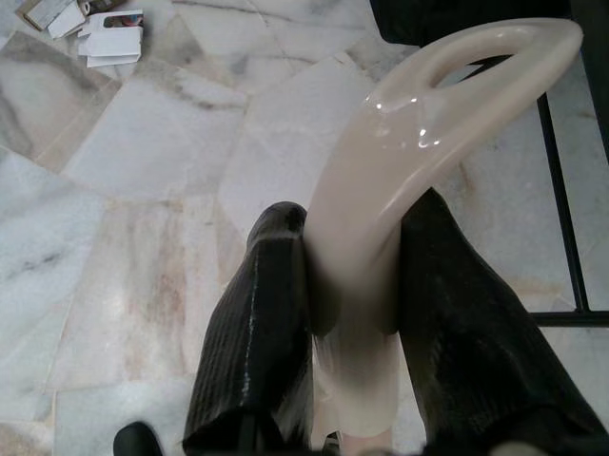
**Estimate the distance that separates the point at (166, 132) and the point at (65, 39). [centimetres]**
36.1

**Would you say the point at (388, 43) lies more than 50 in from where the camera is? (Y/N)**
N

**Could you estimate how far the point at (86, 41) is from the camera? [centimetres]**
85.3

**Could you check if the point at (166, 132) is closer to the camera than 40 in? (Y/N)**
Y

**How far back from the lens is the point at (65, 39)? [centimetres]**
88.0

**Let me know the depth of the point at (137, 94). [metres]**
0.833

